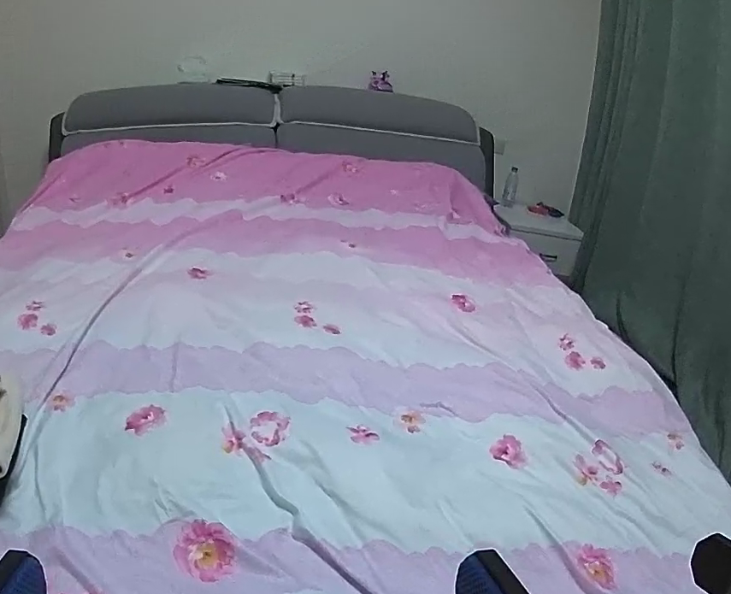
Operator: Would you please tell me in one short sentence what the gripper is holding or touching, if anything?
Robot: The gripper does not appear to be holding or touching anything.
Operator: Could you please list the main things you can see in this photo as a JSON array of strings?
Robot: ["bed", "floral bedspread", "grey headboard", "white nightstand", "clear bottle", "green curtain", "small purple object", "wall"]
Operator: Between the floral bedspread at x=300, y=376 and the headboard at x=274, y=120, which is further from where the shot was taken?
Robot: The headboard
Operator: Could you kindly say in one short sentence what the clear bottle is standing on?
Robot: The clear bottle is standing on the white nightstand next to the bed.
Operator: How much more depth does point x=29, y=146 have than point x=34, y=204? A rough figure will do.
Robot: 0.7 meters
